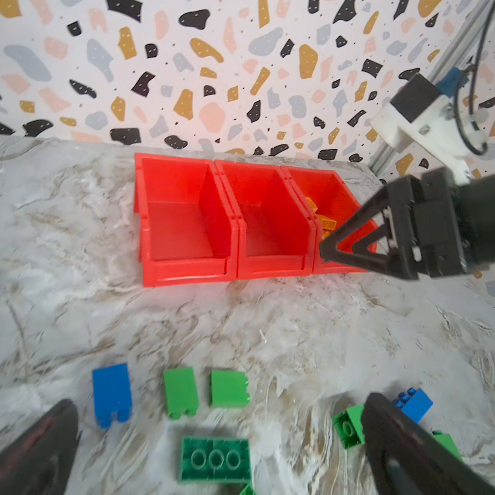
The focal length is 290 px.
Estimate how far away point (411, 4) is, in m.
0.54
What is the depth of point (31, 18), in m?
0.41
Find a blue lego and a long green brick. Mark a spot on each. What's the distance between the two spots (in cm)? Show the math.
Blue lego: at (110, 379), depth ≈ 26.6 cm
Long green brick: at (214, 458), depth ≈ 26.3 cm
Offset across the image ≈ 11.5 cm
Depth offset = 26.6 - 26.3 = 0.3 cm
Distance = √(offset across the image² + depth offset²) = √(11.5² + 0.3²) = 11.5 cm
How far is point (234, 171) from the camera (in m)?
0.46
